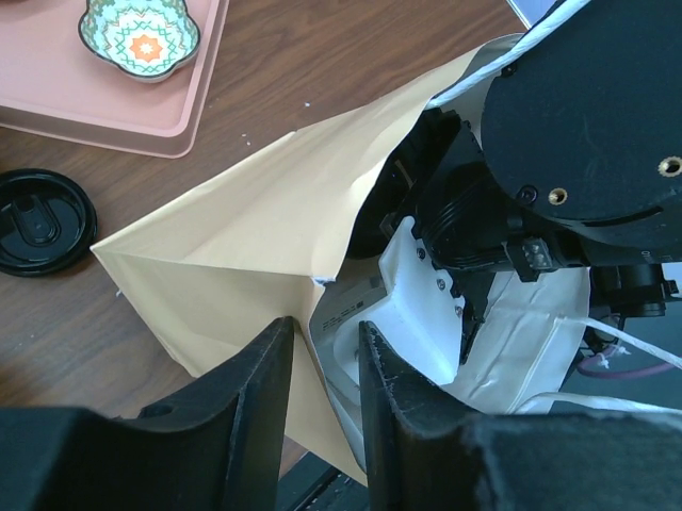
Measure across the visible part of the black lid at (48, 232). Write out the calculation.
True size ≈ 8.6 cm
Edge pixels: (48, 170), (48, 273)
Apparent size = 273 - 170 = 103 px
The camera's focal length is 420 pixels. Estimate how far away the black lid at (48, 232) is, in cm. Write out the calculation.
Distance = focal length * true size / apparent size = 420 * 8.6 / 103 = 35.1 cm
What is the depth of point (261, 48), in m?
0.464
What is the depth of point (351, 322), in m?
0.160
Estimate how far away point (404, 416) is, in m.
0.067
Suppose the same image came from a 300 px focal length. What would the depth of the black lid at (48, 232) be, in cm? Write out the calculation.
Distance = focal length * true size / apparent size = 300 * 8.6 / 103 = 25.0 cm
